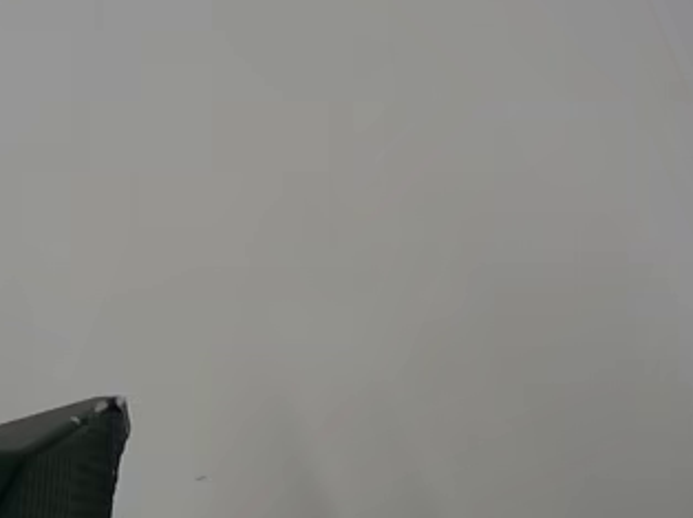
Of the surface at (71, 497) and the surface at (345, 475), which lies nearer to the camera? The surface at (71, 497).
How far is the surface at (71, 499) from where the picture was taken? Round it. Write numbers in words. Eight centimetres.
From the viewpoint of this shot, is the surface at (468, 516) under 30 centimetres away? Yes.
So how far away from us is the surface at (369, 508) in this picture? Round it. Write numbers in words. Fifteen centimetres.
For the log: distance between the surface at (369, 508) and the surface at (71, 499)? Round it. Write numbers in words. Eight centimetres.
